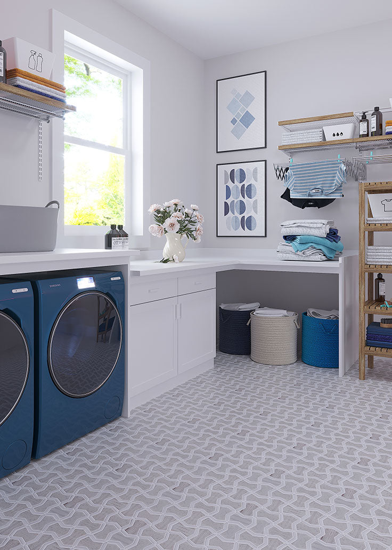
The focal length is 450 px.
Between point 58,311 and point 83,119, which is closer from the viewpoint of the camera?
point 58,311

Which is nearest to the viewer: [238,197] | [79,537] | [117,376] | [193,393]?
[79,537]

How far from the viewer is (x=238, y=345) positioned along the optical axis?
371 cm

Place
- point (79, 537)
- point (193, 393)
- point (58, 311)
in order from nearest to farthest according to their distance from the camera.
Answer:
1. point (79, 537)
2. point (58, 311)
3. point (193, 393)

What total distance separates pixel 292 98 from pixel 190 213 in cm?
153

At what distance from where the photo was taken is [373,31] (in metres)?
3.43

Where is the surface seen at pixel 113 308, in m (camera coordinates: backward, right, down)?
(-2.24, -0.41, 0.17)

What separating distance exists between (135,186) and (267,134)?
1.29m

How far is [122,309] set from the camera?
232cm

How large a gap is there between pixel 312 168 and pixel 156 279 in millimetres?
1625

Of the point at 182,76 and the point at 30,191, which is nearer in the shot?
the point at 30,191

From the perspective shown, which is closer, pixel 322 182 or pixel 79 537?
pixel 79 537

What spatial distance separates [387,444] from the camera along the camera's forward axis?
2.07 metres

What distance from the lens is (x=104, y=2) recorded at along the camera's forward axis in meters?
3.00

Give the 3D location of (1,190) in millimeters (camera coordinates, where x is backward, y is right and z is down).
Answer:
(-2361, -1033, -449)

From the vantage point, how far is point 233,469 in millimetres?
1854

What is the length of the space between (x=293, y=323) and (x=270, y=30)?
2344mm

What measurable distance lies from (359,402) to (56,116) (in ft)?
7.83

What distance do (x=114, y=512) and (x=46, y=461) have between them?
515 millimetres

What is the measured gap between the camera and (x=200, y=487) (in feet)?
5.63

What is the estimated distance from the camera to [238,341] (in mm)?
3711

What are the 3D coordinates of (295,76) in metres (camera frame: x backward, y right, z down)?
(-3.76, 0.84, -1.68)

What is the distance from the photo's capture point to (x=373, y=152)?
3.48 meters
